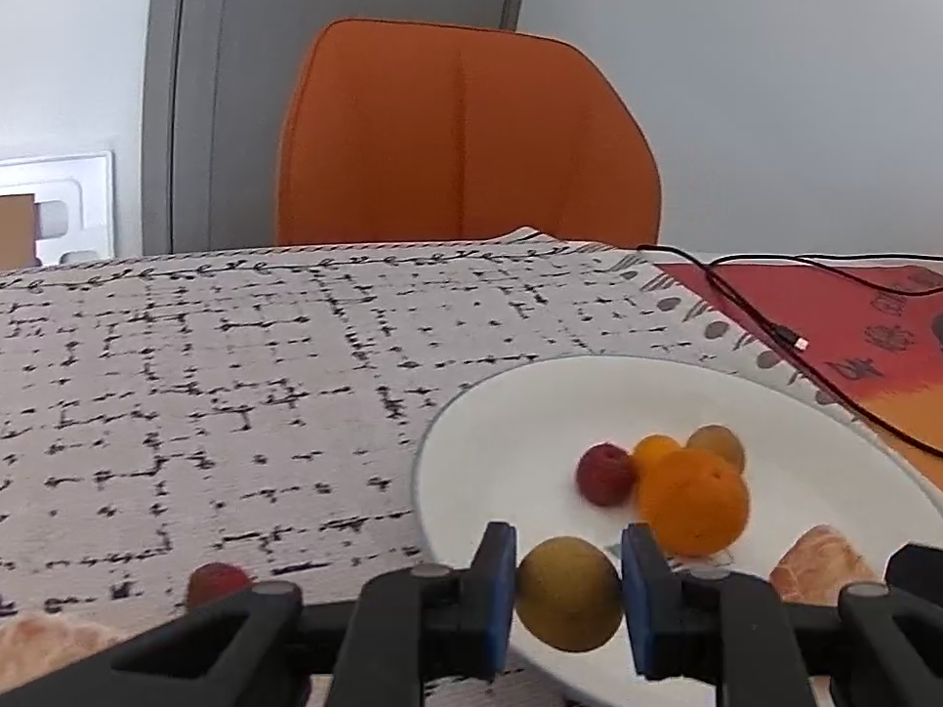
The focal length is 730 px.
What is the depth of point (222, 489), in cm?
25.2
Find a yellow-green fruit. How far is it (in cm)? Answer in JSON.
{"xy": [566, 581], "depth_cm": 12.9}
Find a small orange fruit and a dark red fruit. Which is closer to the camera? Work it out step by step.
Small orange fruit: pixel (690, 493), depth ≈ 25.5 cm
Dark red fruit: pixel (604, 476), depth ≈ 28.3 cm
Comparison: 25.5 < 28.3
Answer: small orange fruit
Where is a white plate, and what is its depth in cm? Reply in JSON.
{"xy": [501, 454], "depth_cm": 27.8}
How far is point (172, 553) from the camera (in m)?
0.221
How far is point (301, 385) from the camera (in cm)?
32.4
